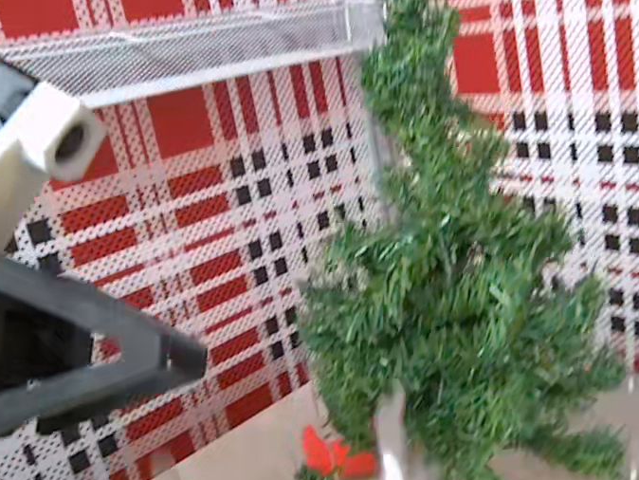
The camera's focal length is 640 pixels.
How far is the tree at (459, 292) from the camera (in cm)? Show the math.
Actual size ≈ 17.4 cm
Edges: (312, 372), (569, 234)
Apparent size = √((569 - 312)² + (372 - 234)²) = 292 px
Depth = focal length × actual size / apparent size = 640 × 17.4 / 292 = 38.1 cm
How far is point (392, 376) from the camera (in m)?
0.394
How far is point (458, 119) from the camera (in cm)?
39.3
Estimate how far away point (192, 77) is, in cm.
65.4
